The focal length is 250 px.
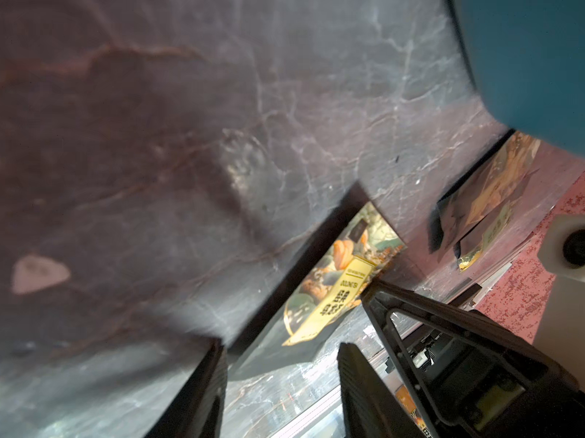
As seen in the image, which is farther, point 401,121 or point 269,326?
point 269,326

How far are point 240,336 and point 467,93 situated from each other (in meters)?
0.124

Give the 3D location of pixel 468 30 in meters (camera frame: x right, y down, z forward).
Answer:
(0.043, -0.043, 0.061)

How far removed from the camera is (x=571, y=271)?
0.132 meters

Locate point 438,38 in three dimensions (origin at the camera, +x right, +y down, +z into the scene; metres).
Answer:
(0.041, -0.048, 0.070)

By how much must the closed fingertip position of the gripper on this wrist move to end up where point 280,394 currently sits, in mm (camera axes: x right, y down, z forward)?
(-5, 63, 74)

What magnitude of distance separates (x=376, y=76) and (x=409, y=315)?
0.375 ft

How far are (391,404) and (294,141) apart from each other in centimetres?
6.9

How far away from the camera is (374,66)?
0.063 meters

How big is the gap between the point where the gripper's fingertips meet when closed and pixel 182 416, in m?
0.042

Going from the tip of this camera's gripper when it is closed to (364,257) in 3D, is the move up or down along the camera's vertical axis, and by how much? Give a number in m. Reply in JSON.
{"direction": "up", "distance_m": 0.033}

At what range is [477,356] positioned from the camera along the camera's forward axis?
13.2cm

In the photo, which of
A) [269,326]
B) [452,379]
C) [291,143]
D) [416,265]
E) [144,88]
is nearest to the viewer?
[144,88]

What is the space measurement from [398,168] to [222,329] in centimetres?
8.7

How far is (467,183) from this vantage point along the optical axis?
5.38 inches

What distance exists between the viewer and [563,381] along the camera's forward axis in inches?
4.40

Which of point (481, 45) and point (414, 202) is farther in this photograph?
point (414, 202)

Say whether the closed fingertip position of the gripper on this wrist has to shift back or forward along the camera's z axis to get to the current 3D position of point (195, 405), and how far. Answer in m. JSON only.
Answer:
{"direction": "back", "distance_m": 0.030}

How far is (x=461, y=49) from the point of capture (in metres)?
0.078

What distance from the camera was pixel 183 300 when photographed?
2.79 inches

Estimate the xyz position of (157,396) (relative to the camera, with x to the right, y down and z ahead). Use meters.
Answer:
(-0.050, 0.062, 0.090)

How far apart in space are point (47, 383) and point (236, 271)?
0.173 ft

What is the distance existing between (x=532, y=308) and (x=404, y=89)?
706mm

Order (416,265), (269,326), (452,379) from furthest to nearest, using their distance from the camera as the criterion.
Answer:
(416,265) → (452,379) → (269,326)

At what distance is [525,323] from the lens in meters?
0.564

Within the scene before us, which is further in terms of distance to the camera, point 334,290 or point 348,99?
point 334,290

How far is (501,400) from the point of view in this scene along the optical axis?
0.119 meters
